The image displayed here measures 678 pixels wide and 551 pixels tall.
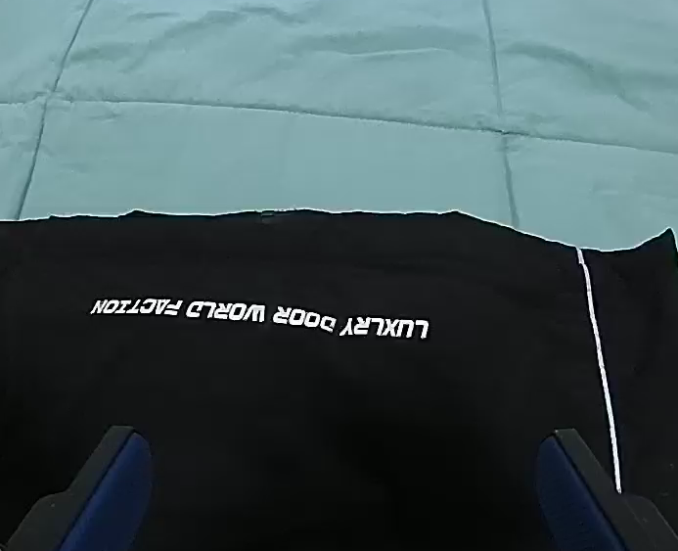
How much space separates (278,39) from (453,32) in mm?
153

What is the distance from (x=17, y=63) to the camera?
0.49m

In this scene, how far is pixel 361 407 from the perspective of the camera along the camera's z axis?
0.35 metres

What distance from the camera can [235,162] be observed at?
1.432 feet

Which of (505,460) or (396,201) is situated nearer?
(505,460)

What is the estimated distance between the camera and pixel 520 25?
49.7 cm

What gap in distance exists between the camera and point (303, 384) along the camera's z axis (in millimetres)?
355

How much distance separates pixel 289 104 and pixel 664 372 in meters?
0.34

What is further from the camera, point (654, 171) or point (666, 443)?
point (654, 171)

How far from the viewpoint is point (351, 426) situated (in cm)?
34.2

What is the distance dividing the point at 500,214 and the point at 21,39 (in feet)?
1.58

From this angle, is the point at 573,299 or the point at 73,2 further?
the point at 73,2

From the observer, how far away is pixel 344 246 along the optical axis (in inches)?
15.56

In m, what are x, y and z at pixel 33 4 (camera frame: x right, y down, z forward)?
(-0.322, -0.285, 0.528)

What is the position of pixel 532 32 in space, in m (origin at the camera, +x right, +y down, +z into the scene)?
(0.174, -0.220, 0.493)

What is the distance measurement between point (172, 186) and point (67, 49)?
0.21 metres

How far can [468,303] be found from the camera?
37.5 centimetres

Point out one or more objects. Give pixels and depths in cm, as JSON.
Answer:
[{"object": "black garment", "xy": [275, 458], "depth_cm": 33.2}, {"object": "teal quilt", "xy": [304, 16], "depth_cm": 50.2}]
